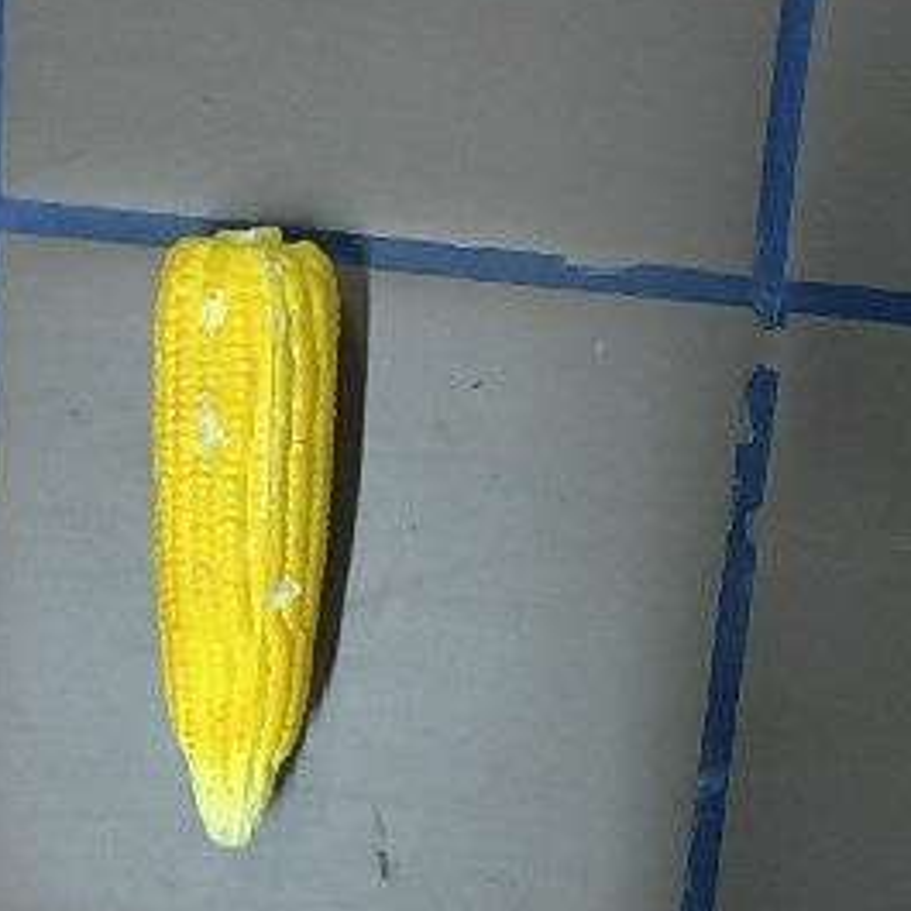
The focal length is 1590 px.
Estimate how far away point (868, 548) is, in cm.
49.6
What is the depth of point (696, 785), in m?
0.51
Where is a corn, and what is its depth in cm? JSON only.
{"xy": [249, 297], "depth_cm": 44.4}
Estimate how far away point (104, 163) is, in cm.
47.9
